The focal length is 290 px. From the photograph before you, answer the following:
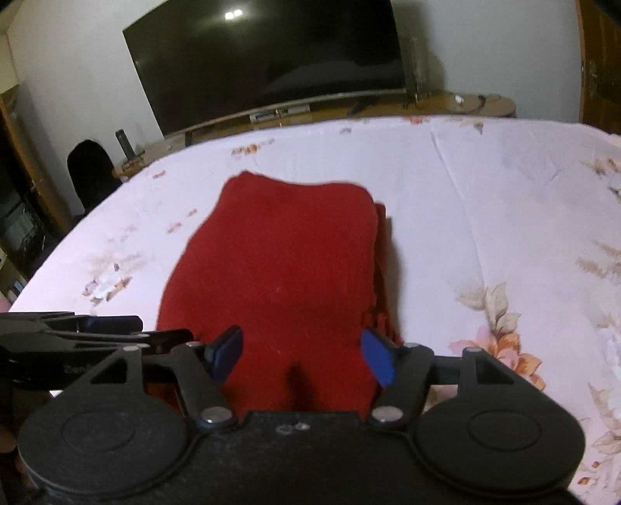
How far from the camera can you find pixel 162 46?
897 mm

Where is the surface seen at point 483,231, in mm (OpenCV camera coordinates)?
(206, -37, 287)

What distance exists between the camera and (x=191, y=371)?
76 mm

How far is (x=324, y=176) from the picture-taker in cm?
45.2

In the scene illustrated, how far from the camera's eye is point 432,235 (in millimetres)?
301

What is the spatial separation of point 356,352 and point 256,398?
66 millimetres

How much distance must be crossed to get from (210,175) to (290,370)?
1.655ft

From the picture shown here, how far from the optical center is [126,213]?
0.54m

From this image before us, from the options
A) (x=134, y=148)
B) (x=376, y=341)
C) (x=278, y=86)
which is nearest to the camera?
(x=376, y=341)

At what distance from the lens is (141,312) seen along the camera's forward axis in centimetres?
30.8

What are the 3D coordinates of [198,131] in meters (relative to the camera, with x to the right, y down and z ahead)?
(-0.529, -0.652, 1.247)

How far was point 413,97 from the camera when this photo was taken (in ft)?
3.11

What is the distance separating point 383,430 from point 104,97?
90.38 inches

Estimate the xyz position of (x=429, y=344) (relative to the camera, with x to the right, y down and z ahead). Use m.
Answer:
(0.099, 0.064, 0.209)

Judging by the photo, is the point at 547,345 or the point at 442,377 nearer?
the point at 442,377

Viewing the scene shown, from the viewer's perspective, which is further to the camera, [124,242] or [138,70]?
[138,70]

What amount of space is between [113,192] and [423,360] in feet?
8.24

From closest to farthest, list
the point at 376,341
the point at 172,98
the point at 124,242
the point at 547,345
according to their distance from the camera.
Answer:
the point at 376,341
the point at 547,345
the point at 124,242
the point at 172,98

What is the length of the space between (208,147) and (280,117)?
1.620 feet

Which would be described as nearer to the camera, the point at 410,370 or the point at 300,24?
the point at 410,370

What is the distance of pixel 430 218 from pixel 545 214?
171mm

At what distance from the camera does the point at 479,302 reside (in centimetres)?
22.6

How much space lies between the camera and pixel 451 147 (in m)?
0.45
